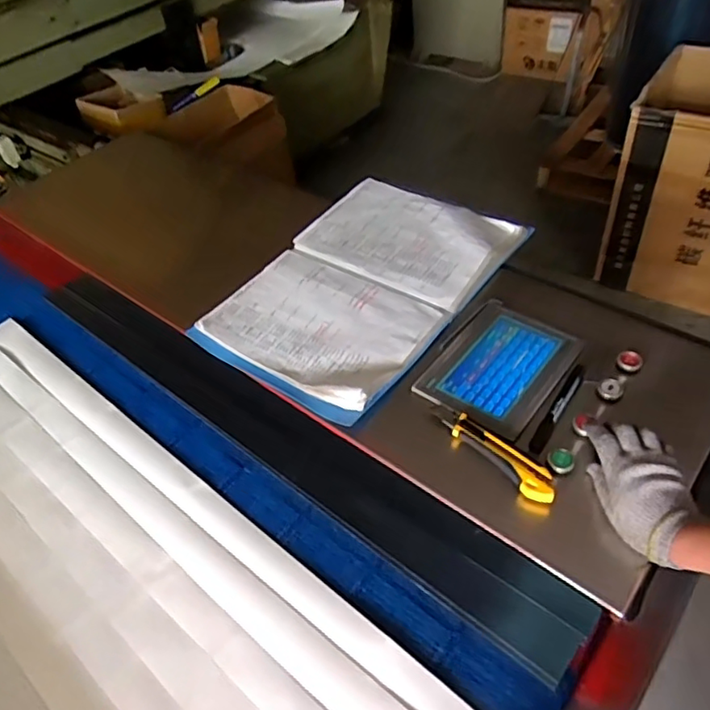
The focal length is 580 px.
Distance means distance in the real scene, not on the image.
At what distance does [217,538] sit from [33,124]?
1.86 meters

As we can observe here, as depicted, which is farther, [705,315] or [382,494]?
[705,315]

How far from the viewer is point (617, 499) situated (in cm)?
56.9

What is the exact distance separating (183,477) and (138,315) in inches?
12.68

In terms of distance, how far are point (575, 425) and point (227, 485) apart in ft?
1.33

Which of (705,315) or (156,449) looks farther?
(705,315)

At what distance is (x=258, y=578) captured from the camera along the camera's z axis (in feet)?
1.97

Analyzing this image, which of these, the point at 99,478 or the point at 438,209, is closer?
the point at 99,478

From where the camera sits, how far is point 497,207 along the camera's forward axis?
2.50 m

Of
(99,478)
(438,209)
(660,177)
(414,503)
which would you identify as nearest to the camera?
(414,503)

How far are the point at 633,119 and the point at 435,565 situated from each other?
1.40m

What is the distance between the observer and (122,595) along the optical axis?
1.966 ft

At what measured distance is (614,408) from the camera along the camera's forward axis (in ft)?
2.29

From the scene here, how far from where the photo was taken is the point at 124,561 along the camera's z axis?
62.5 cm

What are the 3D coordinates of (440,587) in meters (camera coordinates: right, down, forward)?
(0.083, 0.228, 0.572)

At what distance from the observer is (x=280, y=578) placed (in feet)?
1.95

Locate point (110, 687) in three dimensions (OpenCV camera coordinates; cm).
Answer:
(-22.7, 30.7, 54.1)

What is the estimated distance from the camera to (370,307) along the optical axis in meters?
0.84

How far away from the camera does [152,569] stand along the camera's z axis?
2.022 feet

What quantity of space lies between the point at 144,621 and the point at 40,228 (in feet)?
4.86

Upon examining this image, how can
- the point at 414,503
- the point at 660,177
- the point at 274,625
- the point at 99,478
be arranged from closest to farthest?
the point at 274,625 < the point at 414,503 < the point at 99,478 < the point at 660,177

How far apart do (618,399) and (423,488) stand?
10.31 inches

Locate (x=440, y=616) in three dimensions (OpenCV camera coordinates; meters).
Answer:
(0.081, 0.248, 0.556)
